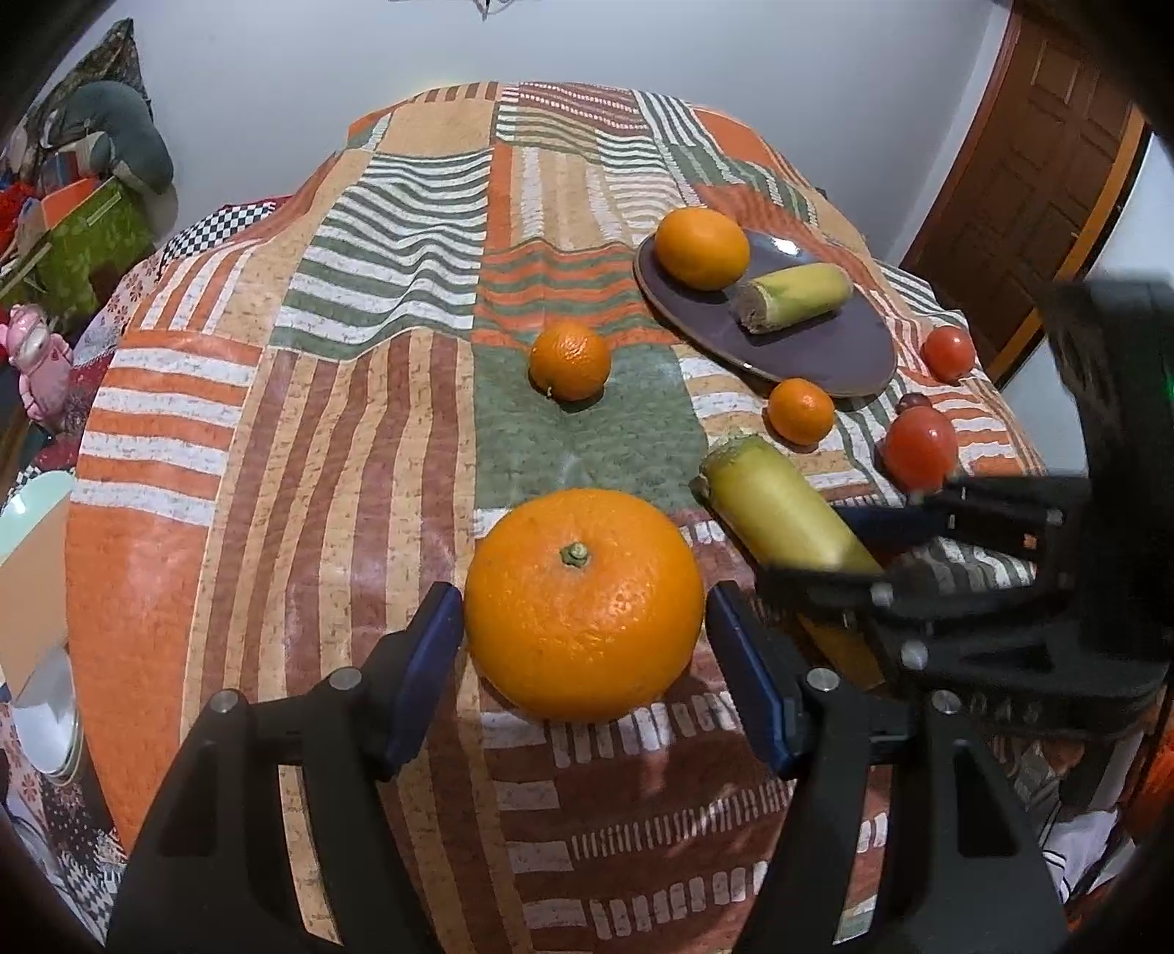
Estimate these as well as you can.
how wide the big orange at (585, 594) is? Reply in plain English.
Roughly 6.1 cm.

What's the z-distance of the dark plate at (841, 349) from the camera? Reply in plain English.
Estimated at 26.7 cm.

